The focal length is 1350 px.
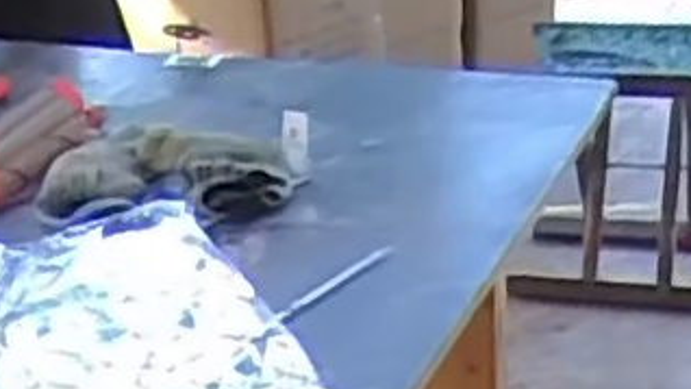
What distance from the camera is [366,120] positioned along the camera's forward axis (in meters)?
1.141

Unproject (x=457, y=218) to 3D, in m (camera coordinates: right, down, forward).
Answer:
(0.076, 0.017, 0.932)

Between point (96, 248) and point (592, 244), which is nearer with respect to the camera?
point (96, 248)

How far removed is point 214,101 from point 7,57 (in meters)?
0.248

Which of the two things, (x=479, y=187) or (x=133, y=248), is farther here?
(x=479, y=187)

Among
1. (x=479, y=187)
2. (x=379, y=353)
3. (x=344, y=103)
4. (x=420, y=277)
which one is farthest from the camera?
(x=344, y=103)

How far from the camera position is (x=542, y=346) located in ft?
5.328

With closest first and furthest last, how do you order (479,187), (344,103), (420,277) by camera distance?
(420,277)
(479,187)
(344,103)

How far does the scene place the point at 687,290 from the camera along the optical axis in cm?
170.2

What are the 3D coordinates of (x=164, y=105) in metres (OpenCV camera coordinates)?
(-0.168, -0.083, 1.255)

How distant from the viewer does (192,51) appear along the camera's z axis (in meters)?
1.336

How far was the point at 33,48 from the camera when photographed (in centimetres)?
137.6

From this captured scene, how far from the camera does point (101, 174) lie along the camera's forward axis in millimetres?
1012

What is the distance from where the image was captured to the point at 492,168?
102.3 centimetres

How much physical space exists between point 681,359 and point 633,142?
0.572m

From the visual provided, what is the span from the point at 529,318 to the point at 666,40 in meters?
0.387

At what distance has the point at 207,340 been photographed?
756mm

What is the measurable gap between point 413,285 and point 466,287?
0.130 ft

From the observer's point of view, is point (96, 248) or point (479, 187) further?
point (479, 187)

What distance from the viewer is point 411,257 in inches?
35.09

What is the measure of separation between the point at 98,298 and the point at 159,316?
1.65 inches

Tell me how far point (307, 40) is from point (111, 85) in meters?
0.840

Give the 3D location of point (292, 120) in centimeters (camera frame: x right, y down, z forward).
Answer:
(-4.1, -5.6, 103.4)
